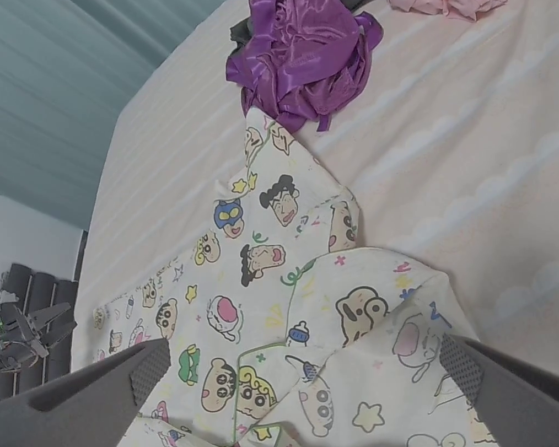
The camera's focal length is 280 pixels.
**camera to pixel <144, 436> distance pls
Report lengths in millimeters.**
Its depth is about 296 millimeters.

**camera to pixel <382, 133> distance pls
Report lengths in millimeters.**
Its depth is about 263 millimeters.

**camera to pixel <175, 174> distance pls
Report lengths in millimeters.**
Its depth is about 517 millimeters.

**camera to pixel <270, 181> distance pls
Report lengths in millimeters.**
Its depth is about 314 millimeters.

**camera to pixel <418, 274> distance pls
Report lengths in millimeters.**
Its depth is about 170 millimeters.

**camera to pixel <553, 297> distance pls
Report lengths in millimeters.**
Its depth is about 132 millimeters.

